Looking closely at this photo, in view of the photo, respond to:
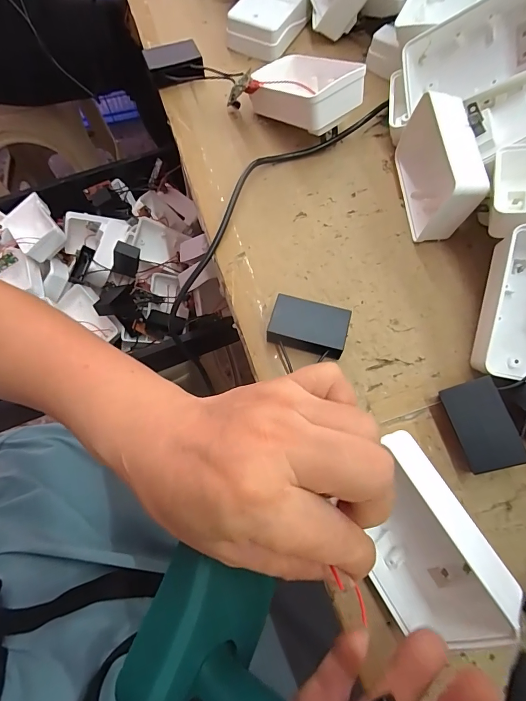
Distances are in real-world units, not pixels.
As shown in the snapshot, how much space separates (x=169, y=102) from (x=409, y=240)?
24.8cm

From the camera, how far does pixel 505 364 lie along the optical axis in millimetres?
229

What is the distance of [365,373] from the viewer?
0.235 m

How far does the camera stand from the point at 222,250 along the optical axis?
0.274 m

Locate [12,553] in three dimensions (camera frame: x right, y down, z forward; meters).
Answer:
(-0.189, 0.152, 0.274)

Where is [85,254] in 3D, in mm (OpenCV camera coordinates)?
(-248, -135, 508)

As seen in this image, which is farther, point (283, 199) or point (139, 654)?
point (283, 199)

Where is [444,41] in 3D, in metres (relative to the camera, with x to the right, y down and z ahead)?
(0.134, -0.228, 0.269)

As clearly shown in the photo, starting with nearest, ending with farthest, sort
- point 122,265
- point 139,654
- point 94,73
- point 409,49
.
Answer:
point 139,654 < point 409,49 < point 122,265 < point 94,73

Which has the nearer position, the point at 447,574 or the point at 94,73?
the point at 447,574

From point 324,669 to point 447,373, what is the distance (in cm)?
17.3

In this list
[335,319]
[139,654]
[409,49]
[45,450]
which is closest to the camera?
[139,654]

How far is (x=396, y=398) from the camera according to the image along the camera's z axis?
0.229m

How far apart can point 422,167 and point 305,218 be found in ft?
0.319

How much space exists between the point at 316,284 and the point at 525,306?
13.4cm

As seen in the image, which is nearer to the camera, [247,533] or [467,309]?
[247,533]

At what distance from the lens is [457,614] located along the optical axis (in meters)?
0.177

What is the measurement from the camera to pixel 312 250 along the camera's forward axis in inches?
10.57

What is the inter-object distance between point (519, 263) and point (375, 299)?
3.59 inches

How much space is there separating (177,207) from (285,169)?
0.321 m

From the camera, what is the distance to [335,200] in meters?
0.284

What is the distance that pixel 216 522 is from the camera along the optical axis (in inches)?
5.18

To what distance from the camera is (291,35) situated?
349mm
